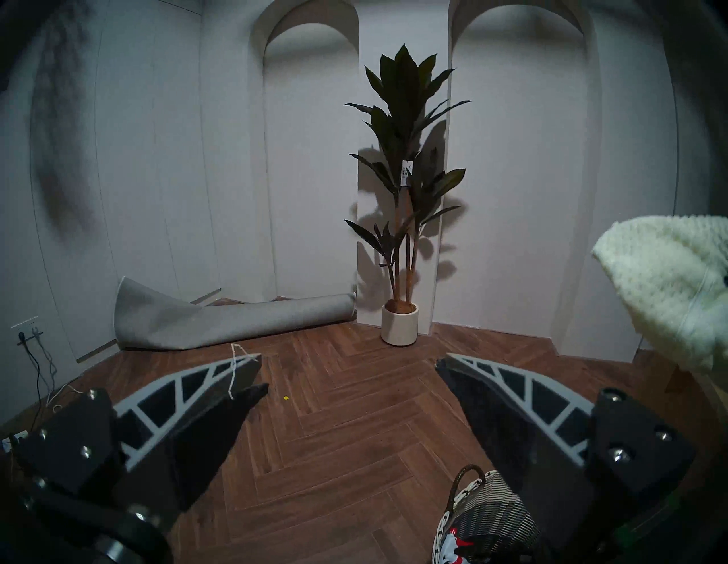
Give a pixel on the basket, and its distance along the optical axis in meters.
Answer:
(484, 508), 0.564 meters

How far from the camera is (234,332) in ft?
5.56

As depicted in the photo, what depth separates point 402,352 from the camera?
1579 millimetres

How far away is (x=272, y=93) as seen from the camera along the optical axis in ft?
5.96

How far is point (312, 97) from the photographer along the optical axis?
173.7 centimetres

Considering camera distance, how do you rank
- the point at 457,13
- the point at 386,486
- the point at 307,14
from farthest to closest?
the point at 307,14, the point at 457,13, the point at 386,486

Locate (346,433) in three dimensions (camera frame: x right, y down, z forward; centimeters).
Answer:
(-4.5, 59.9, 104.3)

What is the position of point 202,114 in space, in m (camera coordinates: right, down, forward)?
(-1.131, -1.204, 1.811)

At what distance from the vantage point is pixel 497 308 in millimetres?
1762

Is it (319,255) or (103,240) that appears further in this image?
(319,255)

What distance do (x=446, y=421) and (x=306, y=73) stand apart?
2.17m

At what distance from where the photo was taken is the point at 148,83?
4.495 ft

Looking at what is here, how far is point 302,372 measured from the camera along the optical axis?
140.6 centimetres

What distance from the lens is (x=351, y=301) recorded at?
6.222 ft

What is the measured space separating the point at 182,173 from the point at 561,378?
2.64 m

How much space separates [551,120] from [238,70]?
6.465 ft

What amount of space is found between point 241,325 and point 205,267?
0.74 m

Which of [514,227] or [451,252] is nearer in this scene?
[514,227]
